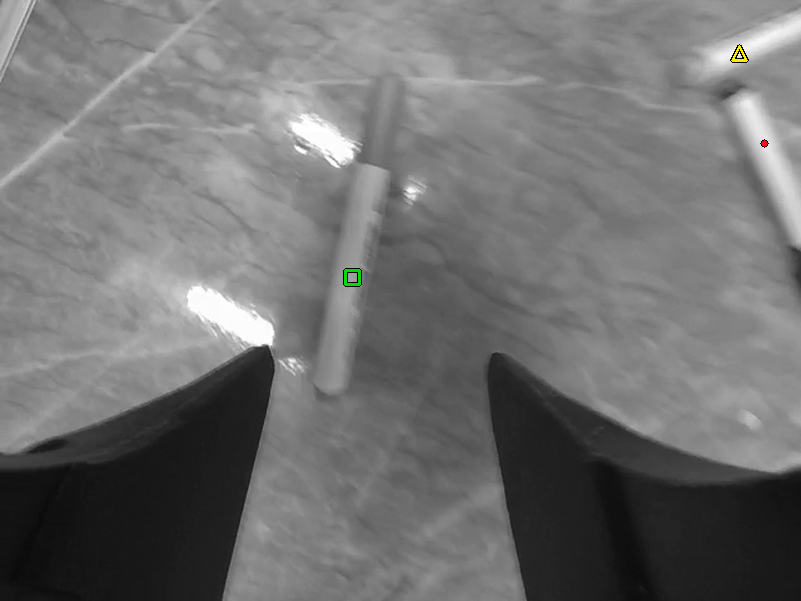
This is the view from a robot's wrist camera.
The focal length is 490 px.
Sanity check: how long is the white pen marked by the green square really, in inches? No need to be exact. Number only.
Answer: 5
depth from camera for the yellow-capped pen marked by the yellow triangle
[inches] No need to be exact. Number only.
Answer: 7
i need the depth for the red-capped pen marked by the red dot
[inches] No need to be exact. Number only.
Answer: 7
